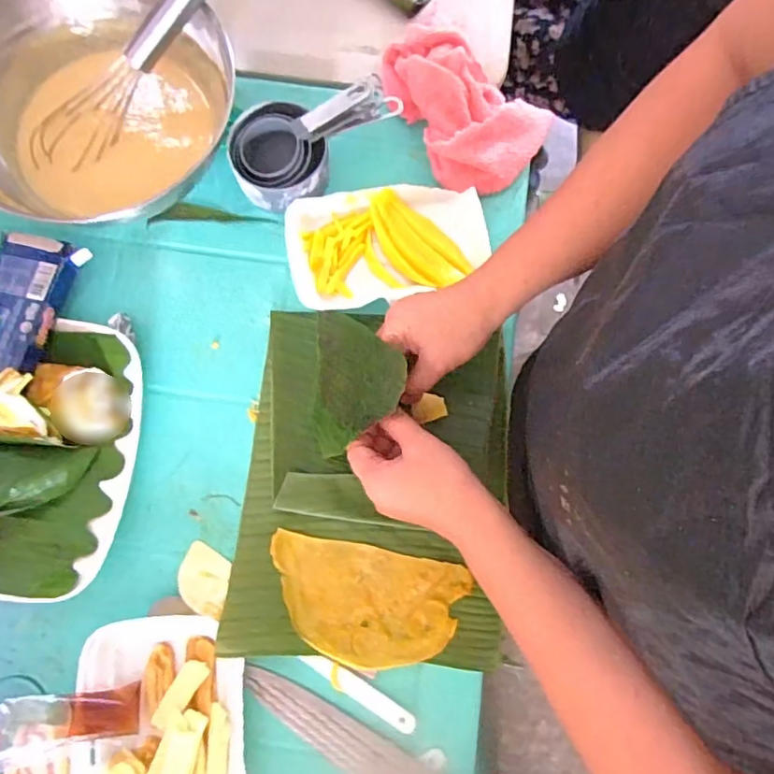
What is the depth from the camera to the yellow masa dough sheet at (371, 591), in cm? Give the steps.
Edges: (269, 544), (474, 589)
True span across the view ≈ 17.6 cm
Span in the image = √((474 - 269)² + (589 - 544)²) = 210 px
Focal length ≈ 560 px
Distance = focal length × true span / span in the image = 560 × 17.6 / 210 = 46.9 cm
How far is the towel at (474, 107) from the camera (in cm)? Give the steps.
Edges: (385, 53), (522, 172)
True span across the view ≈ 17.2 cm
Span in the image = √((522 - 385)² + (172 - 53)²) = 181 px
Distance = focal length × true span / span in the image = 560 × 17.2 / 181 = 53.2 cm
